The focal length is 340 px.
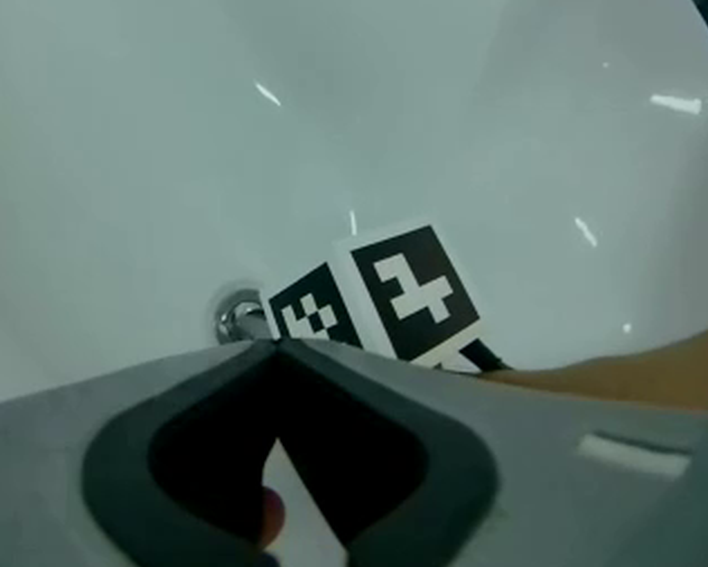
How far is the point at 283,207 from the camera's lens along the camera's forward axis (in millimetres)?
376

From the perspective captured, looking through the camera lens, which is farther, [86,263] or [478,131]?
[478,131]

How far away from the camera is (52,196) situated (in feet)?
0.755

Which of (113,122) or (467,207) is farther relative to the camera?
(467,207)

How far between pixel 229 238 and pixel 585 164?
0.369m

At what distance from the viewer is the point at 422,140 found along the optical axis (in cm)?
35.1

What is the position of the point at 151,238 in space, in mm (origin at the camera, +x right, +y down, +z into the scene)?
(-197, -36, 293)

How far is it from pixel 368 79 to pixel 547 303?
1.030 feet

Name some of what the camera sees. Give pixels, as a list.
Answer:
- drain stopper (238,317)

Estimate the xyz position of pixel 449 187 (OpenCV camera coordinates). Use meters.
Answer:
(0.107, -0.102, 0.365)

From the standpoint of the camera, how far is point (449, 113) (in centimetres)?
32.4

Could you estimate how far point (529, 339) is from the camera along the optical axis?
0.388 metres

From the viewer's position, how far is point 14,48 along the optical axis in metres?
0.184

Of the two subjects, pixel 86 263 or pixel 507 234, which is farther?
pixel 507 234

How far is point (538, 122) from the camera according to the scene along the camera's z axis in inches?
11.59

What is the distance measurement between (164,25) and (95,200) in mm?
244

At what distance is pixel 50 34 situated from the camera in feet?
0.682

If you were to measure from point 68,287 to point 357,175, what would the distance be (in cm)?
33.4
